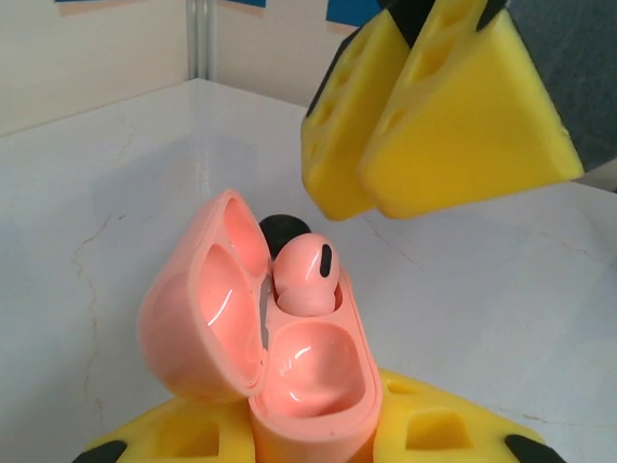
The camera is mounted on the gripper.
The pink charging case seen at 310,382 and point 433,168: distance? approx 5 centimetres
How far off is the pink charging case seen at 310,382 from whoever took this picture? Around 8 centimetres.
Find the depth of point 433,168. Estimated at 8 centimetres.
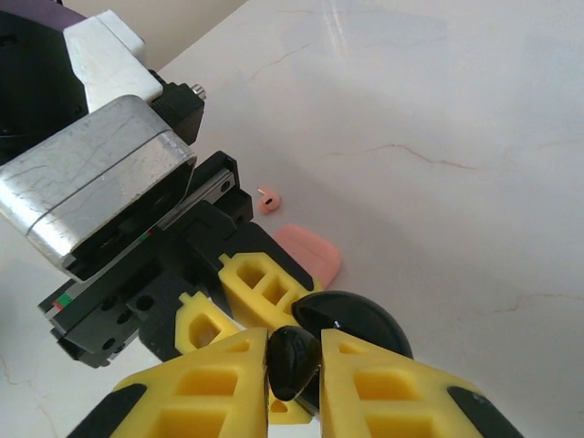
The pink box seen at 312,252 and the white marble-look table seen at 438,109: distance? approx 17 centimetres
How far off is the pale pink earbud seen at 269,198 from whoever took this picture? Around 31 centimetres.
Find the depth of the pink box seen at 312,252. Estimated at 26 centimetres.
